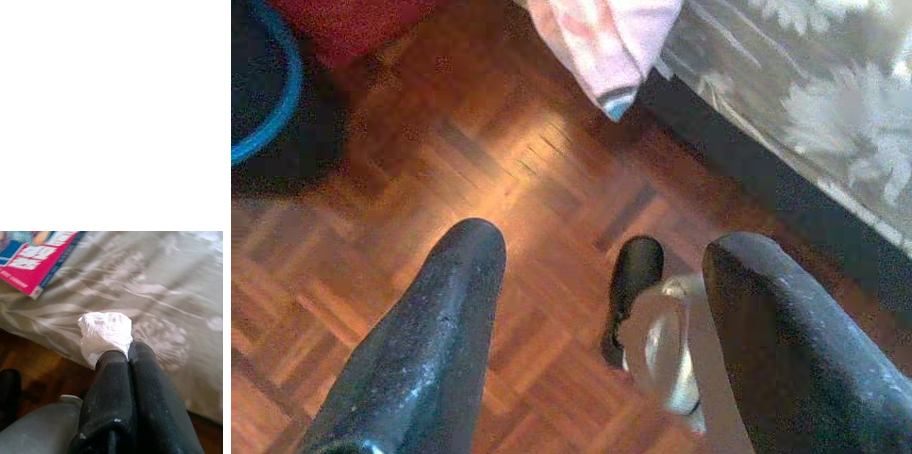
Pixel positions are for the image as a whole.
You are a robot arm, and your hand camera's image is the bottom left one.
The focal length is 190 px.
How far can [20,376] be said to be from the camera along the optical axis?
68.4cm

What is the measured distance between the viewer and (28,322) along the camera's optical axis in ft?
0.905

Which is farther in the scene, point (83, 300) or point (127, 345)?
point (83, 300)

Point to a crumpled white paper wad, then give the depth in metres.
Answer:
(105, 334), 0.094 metres

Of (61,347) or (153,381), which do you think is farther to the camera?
(61,347)

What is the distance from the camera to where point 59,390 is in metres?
0.676

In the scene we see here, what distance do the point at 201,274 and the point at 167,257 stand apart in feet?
0.174

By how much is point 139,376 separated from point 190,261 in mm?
242

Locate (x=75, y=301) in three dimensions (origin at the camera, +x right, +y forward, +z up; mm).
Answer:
(-47, 250, 54)

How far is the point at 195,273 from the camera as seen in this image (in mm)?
247

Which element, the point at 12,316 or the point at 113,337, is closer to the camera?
the point at 113,337

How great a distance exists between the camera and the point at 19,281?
23.8 centimetres

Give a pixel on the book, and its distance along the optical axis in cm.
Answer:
(25, 254), 24.3 cm

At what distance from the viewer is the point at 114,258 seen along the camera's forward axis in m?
0.248

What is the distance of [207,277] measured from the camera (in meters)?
0.247

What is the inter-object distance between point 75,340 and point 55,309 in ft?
0.165

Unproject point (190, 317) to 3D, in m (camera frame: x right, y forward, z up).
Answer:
(0.108, 0.248, 0.033)

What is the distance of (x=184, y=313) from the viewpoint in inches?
9.79

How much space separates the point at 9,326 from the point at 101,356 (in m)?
0.253
